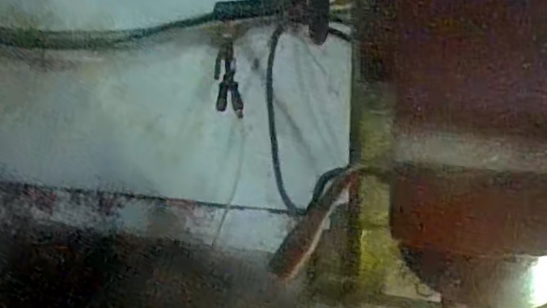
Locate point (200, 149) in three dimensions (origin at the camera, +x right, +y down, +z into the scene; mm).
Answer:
(-246, -15, 1942)

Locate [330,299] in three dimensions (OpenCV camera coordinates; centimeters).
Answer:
(9.4, 24.0, 95.4)

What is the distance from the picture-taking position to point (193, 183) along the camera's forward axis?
1.996 m

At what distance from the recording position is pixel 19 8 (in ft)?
5.742

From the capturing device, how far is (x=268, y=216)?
195.9cm

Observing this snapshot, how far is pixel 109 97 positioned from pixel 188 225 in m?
0.521

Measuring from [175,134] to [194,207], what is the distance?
0.267 meters

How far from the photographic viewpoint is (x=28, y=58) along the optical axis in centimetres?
183.0

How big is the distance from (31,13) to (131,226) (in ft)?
2.676

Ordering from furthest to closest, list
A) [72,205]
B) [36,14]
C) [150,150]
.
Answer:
[72,205], [150,150], [36,14]

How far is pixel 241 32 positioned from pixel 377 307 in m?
0.850

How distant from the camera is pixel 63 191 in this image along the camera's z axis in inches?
84.88

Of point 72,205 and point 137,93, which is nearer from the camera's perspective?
point 137,93

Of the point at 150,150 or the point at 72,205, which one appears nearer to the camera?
the point at 150,150

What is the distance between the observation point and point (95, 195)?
2.140 metres

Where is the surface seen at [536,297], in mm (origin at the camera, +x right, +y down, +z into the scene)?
(157, 86, 345)

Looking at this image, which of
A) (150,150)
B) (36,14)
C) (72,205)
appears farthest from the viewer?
(72,205)

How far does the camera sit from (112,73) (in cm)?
183.9

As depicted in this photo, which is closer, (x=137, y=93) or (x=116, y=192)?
(x=137, y=93)

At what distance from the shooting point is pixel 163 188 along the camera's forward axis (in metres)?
2.008

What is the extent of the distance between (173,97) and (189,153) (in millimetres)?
205

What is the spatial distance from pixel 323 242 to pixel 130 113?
3.646 ft

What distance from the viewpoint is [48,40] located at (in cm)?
176.4
